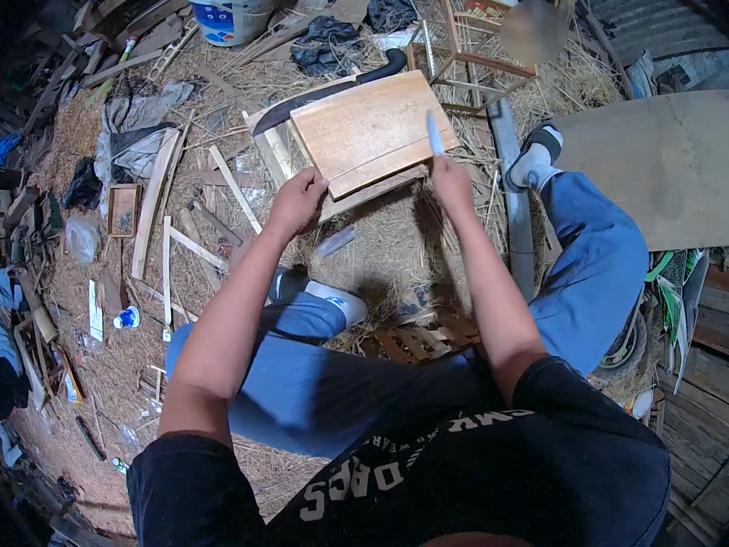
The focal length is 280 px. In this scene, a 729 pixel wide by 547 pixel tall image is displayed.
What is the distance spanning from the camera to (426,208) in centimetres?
77.2

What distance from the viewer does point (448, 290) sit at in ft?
2.733

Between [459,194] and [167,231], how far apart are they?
0.781 metres

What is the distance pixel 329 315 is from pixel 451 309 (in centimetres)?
40.1

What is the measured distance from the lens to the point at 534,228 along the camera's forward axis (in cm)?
83.9

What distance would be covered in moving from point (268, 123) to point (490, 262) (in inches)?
18.72

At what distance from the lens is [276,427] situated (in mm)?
342

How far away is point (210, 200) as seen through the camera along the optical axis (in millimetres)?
700

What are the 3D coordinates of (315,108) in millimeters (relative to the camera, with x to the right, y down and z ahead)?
(-94, -303, 447)

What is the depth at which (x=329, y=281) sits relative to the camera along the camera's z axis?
29.41 inches

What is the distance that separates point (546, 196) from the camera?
544mm

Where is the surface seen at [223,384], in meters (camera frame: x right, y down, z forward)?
(-0.159, 0.124, 0.268)

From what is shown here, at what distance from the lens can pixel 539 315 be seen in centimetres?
41.3

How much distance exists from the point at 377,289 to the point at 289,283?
0.243 m

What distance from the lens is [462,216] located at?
1.372 ft

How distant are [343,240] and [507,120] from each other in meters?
0.652

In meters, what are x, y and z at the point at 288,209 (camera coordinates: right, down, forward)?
(-0.111, -0.093, 0.391)

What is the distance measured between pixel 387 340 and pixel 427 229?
1.109 ft
